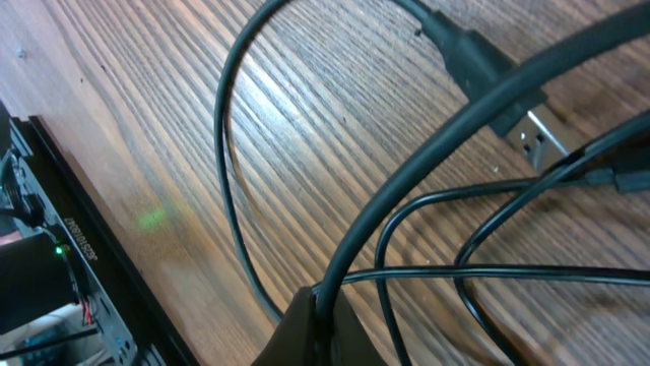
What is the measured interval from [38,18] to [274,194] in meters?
0.259

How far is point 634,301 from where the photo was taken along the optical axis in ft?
0.274

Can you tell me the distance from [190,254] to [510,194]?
185 millimetres

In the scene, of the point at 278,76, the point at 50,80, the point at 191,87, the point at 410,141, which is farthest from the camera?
the point at 50,80

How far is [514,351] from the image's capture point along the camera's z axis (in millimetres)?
104

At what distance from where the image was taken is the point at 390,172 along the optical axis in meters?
0.114

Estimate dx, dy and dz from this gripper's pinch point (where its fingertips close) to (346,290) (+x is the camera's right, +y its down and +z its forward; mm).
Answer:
(11, 11, 45)

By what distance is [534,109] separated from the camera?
76mm

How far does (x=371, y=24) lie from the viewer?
0.342ft

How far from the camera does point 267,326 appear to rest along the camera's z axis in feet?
0.591

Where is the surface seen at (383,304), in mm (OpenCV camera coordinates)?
(24, 47, 126)

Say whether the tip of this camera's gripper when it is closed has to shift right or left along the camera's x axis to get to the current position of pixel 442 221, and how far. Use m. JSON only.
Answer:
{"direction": "right", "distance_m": 0.040}

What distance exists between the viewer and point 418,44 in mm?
97

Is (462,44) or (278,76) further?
(278,76)

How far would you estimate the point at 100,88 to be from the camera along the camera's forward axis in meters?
0.223

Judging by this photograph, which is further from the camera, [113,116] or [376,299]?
[113,116]

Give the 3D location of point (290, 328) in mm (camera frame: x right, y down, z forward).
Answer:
(-6, 30, 68)

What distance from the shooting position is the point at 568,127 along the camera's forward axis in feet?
0.268

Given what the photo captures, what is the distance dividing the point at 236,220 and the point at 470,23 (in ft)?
0.435

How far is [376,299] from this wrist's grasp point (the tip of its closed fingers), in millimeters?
45

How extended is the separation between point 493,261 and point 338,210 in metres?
0.057

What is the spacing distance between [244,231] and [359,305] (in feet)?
0.229

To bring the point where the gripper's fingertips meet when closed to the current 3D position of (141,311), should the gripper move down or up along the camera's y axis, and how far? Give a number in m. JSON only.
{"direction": "down", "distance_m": 0.063}

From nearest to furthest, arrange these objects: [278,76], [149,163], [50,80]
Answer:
[278,76] < [149,163] < [50,80]

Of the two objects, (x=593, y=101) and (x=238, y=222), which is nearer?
(x=593, y=101)

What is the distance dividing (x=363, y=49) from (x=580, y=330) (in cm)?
10.6

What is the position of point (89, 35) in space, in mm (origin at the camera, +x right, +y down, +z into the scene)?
(-151, -96, 212)
